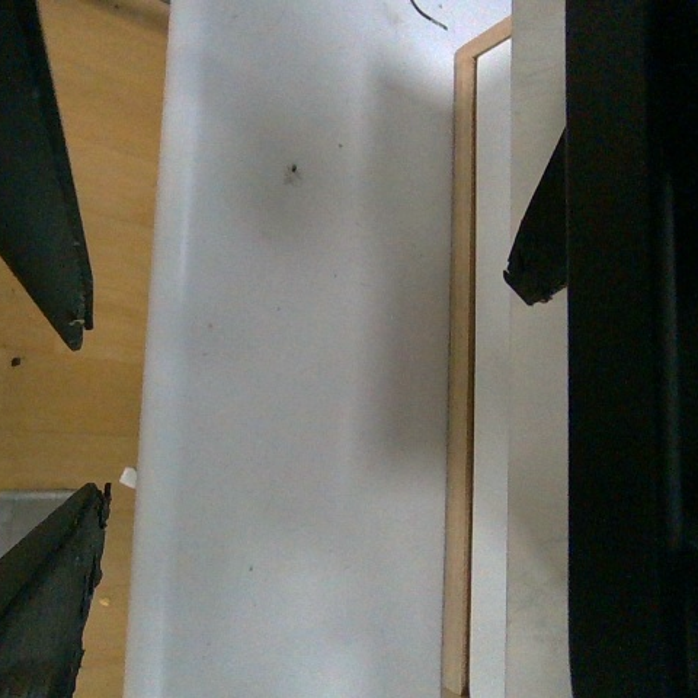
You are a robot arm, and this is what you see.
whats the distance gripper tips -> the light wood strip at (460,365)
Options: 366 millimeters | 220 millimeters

220 millimeters

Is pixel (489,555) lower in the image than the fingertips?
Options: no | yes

yes

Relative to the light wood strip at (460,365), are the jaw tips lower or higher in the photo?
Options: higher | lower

lower

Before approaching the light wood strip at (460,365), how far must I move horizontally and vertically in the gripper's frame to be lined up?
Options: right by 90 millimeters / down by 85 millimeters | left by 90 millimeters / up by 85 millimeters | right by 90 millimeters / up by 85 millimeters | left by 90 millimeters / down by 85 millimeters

right by 90 millimeters / down by 85 millimeters

